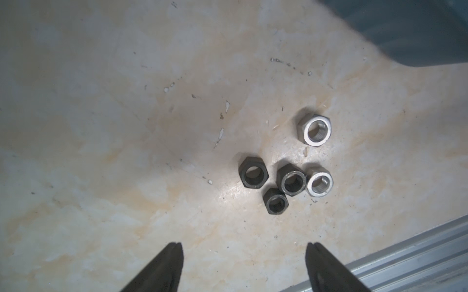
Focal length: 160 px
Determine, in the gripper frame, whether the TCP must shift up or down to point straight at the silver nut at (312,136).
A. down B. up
B
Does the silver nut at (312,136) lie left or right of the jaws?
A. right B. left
A
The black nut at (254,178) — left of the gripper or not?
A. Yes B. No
B
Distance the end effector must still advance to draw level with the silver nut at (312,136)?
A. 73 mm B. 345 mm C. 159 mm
A
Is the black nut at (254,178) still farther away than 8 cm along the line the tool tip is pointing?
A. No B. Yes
A
